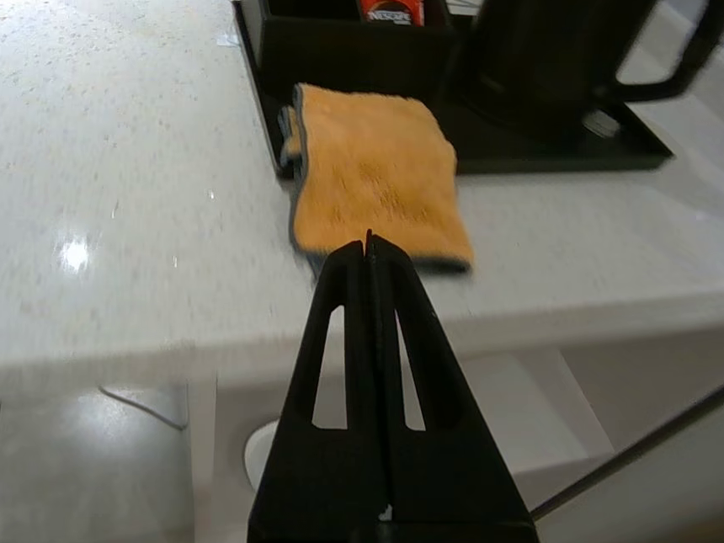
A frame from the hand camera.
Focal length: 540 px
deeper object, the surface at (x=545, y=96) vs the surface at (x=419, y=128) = The surface at (x=545, y=96).
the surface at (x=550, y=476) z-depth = 76.9 centimeters.
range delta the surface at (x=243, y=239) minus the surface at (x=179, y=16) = -13.7 centimeters.
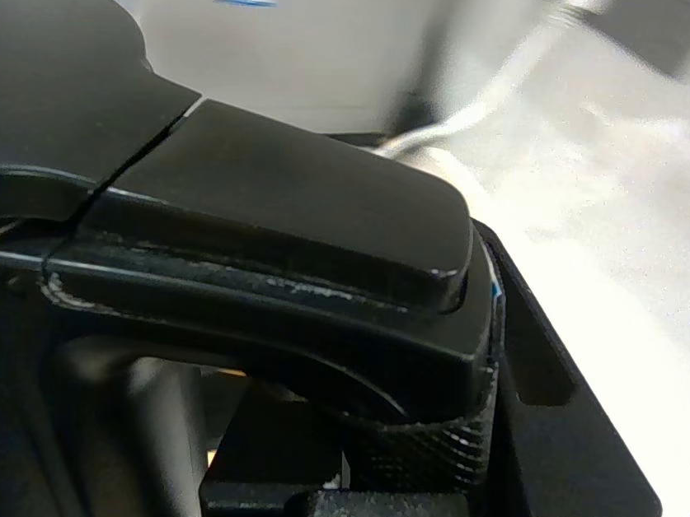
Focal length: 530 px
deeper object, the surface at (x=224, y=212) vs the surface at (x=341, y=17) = The surface at (x=341, y=17).
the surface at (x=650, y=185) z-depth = 47.2 centimeters.
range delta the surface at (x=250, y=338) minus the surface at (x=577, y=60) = -43.6 centimeters.
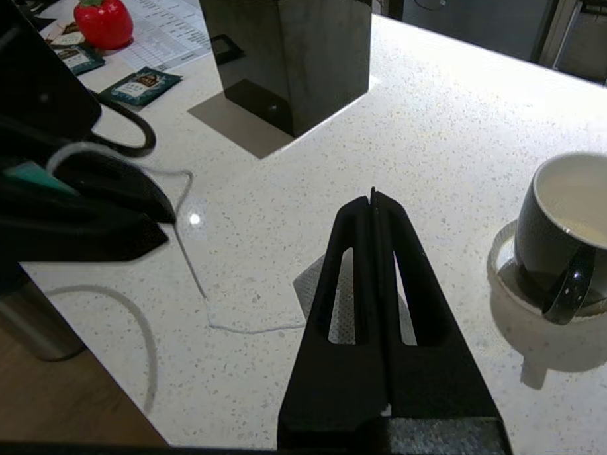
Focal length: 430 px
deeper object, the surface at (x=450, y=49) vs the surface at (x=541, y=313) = The surface at (x=450, y=49).
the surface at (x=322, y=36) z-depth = 42.8 centimeters.
